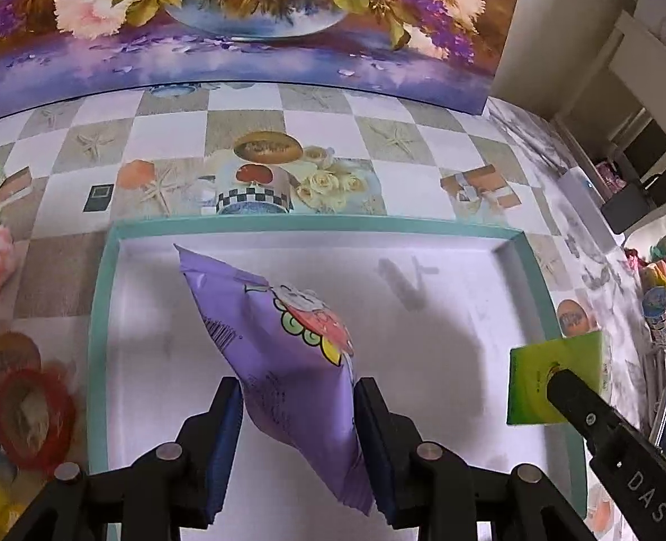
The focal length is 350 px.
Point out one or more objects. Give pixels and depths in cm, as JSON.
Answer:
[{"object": "tablecloth", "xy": [185, 138], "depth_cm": 24.6}, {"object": "tray", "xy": [100, 340], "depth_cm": 14.1}]

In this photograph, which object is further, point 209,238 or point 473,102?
point 473,102

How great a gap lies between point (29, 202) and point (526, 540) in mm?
324

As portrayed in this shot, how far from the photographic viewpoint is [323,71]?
0.310 m

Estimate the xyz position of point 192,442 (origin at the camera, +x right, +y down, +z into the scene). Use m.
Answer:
(-0.033, 0.042, 0.071)

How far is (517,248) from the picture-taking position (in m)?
0.252

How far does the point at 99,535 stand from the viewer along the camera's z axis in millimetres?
45

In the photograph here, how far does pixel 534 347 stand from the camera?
0.165 metres

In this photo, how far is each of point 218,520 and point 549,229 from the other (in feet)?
1.246

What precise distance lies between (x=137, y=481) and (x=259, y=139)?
0.845ft

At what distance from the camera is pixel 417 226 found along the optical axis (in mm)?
226

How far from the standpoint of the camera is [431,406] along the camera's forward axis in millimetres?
191

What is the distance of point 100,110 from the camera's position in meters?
0.245

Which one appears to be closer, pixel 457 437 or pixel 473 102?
pixel 457 437

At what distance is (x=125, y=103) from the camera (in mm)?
254

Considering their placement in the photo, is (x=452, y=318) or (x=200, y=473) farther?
(x=452, y=318)

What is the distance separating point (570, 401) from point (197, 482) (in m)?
0.159

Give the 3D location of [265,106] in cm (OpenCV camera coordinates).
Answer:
(-5.7, -15.1, 28.5)
